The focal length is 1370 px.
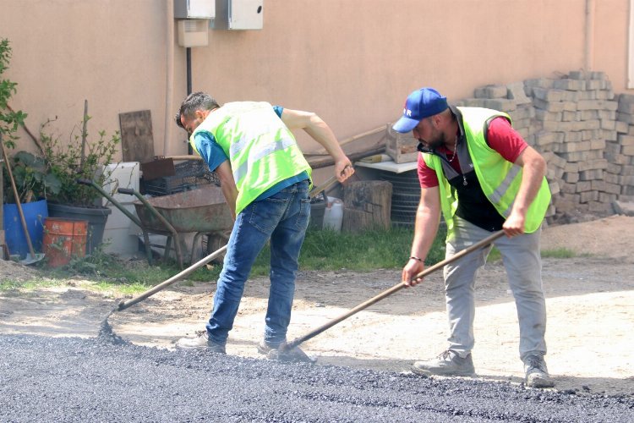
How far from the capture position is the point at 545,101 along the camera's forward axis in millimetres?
16512

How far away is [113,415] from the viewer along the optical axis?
5815mm

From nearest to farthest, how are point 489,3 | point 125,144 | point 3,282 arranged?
point 3,282, point 125,144, point 489,3

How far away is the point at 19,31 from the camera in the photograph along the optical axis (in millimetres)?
12089

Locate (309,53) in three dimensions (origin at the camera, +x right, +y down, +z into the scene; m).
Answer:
(-0.08, -1.72, 14.92)

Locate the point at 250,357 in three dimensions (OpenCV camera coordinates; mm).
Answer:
(-377, 828, 7768)

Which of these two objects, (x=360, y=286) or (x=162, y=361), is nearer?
(x=162, y=361)

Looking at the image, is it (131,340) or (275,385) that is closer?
(275,385)

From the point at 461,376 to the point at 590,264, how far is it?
638cm

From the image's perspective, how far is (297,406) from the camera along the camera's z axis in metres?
6.01

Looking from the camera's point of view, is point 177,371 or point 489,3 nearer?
point 177,371

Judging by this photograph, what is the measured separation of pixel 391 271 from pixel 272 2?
3.51 metres

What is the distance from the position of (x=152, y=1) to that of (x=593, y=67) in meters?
7.44

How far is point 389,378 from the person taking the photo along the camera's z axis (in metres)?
6.72

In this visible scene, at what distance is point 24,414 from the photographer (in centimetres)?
580

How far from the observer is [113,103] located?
13.0 m

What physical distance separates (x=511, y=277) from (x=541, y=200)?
439 mm

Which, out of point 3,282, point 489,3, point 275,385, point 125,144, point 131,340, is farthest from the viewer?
point 489,3

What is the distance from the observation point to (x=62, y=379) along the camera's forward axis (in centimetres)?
648

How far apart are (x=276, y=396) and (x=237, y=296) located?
1.22 m

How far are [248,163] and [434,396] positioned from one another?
1.71 metres

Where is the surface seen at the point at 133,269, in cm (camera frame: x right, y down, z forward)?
(-160, 51, 1196)

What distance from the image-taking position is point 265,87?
14.4 metres
